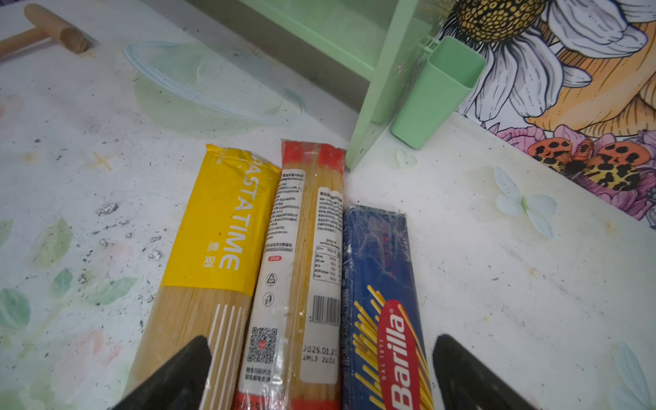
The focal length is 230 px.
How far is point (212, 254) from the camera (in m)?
0.195
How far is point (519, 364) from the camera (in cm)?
23.6
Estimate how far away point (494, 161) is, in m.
0.375
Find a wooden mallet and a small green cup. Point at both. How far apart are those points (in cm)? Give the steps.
Wooden mallet: at (53, 27), depth: about 29.1 cm
Small green cup: at (454, 66), depth: about 31.0 cm
Offset across the image: about 52.0 cm
Depth offset = 31.0 - 29.1 = 1.9 cm
Straight-line distance = sqrt(offset across the image^2 + depth offset^2) = sqrt(52.0^2 + 1.9^2) = 52.0 cm
